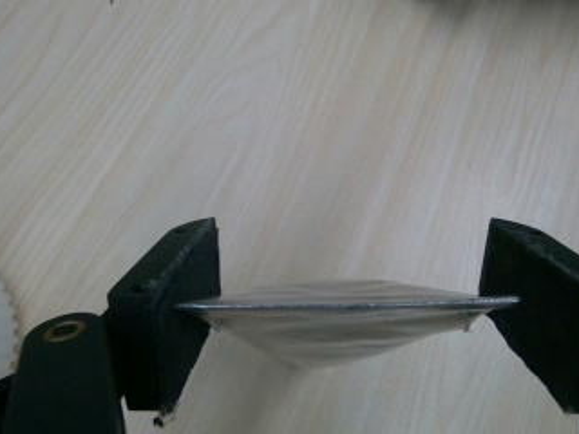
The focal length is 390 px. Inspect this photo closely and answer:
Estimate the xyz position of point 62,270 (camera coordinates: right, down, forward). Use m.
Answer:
(-0.120, 0.028, 0.217)

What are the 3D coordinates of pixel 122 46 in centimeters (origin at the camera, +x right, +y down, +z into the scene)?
(-10.7, -11.0, 26.0)

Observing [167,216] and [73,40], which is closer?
[167,216]

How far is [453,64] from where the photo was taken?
25.7cm

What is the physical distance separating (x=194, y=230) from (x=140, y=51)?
21.1cm

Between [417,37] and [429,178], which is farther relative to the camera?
[417,37]

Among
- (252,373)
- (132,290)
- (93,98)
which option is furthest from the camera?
(93,98)

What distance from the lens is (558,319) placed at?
7.0 cm

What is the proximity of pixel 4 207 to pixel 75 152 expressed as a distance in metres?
0.047

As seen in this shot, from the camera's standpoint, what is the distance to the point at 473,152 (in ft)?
0.781

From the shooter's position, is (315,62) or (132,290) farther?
(315,62)

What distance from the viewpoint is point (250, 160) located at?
0.236 m

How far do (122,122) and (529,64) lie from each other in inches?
10.63

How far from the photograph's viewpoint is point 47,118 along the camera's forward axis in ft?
0.801

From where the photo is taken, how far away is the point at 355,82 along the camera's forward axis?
0.253 meters

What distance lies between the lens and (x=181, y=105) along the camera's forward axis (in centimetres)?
24.7

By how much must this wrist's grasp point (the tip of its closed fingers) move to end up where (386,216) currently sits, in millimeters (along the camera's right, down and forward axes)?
(39, -8, 113)

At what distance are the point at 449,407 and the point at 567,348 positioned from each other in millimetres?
152

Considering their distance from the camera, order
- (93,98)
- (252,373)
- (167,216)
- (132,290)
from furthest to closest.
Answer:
(93,98) → (167,216) → (252,373) → (132,290)

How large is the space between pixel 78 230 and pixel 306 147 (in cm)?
13.6

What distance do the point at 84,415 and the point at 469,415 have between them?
201 mm

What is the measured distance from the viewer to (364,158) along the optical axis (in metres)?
0.236

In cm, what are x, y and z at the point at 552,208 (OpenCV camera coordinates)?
(16.0, -0.5, 22.7)

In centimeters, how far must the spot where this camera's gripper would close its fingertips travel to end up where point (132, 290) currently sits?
6.1

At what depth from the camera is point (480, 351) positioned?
0.666ft

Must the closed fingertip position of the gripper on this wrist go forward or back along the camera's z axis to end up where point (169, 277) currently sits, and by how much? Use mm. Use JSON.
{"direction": "back", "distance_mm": 37}

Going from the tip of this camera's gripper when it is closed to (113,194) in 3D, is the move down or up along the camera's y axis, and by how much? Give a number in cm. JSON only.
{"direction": "up", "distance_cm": 2.0}
